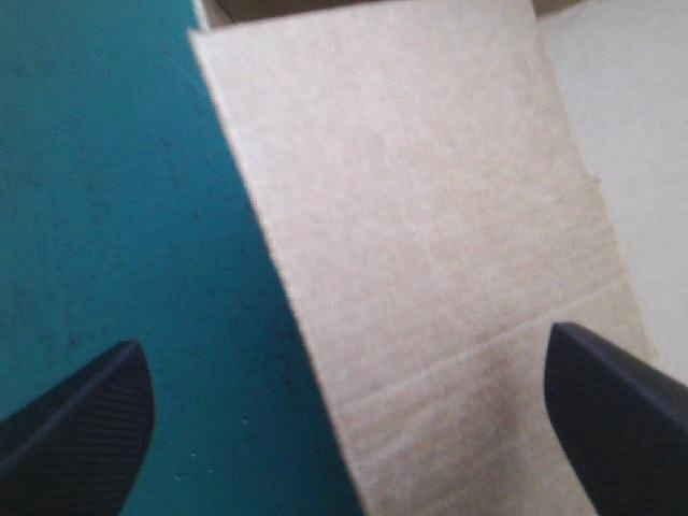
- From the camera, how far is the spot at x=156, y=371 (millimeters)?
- 249 mm
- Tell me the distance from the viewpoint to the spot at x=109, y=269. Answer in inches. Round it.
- 10 in
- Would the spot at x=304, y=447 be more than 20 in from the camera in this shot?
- no
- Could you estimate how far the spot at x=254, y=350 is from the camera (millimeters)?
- 238 mm
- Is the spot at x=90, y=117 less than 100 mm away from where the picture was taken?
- no
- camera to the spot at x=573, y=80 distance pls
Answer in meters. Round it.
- 0.20 m
